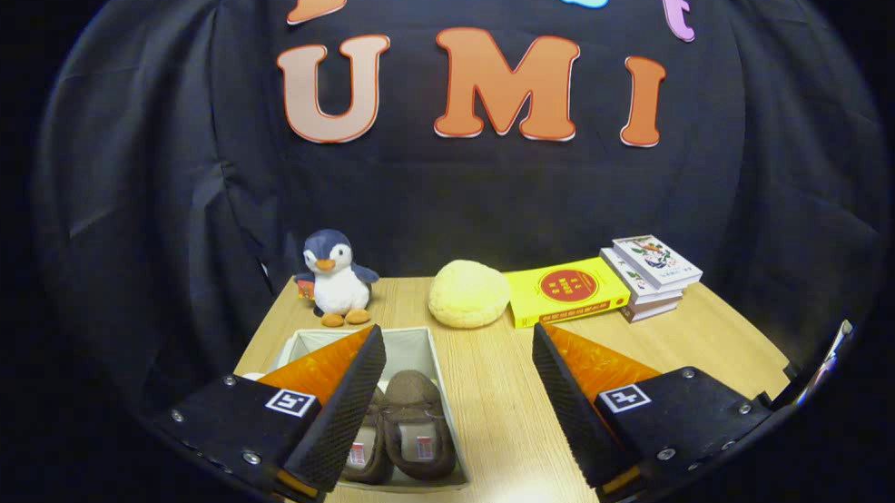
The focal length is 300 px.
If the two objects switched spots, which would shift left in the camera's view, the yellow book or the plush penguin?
the yellow book

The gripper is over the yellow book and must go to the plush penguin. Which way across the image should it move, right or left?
left

